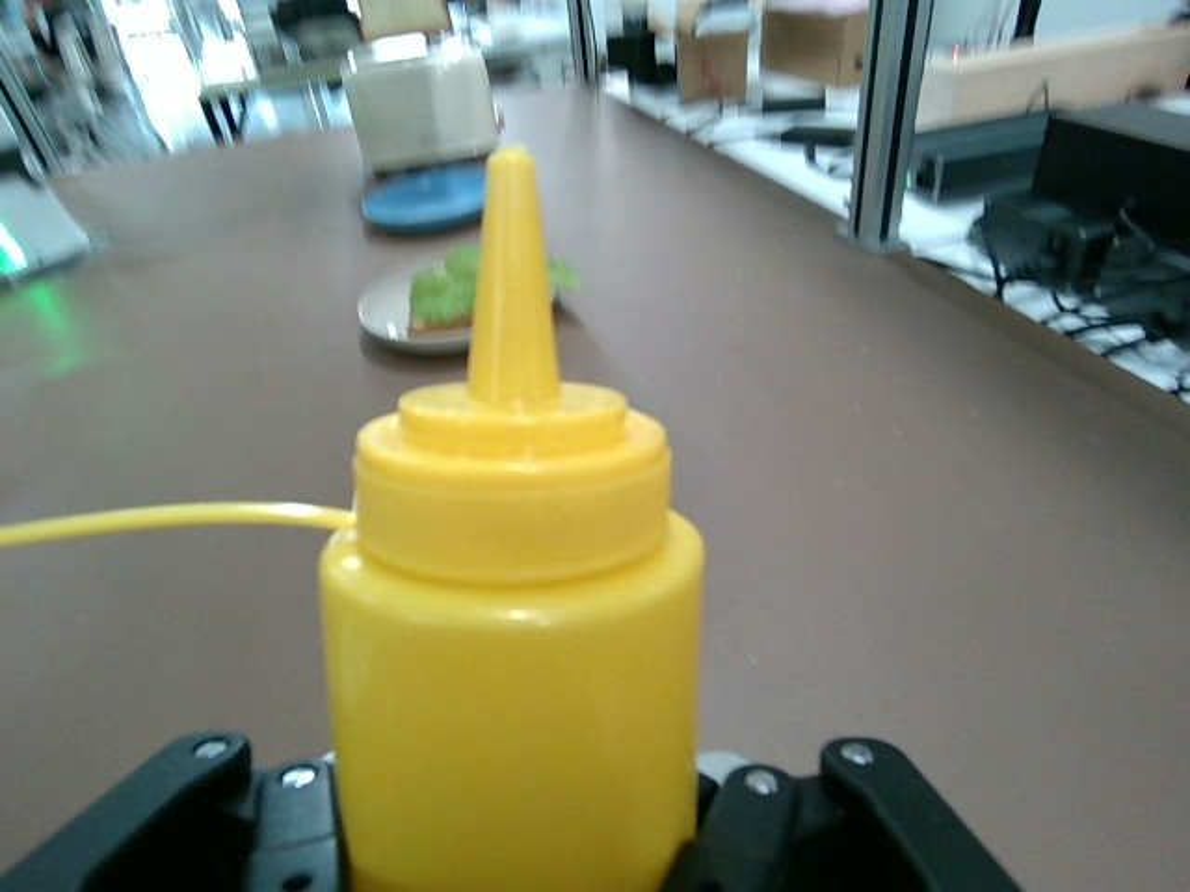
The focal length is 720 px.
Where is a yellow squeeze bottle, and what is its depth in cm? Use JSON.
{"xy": [514, 577], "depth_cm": 8.5}
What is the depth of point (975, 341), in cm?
58.0
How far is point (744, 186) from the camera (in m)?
0.96
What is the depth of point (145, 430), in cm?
59.7
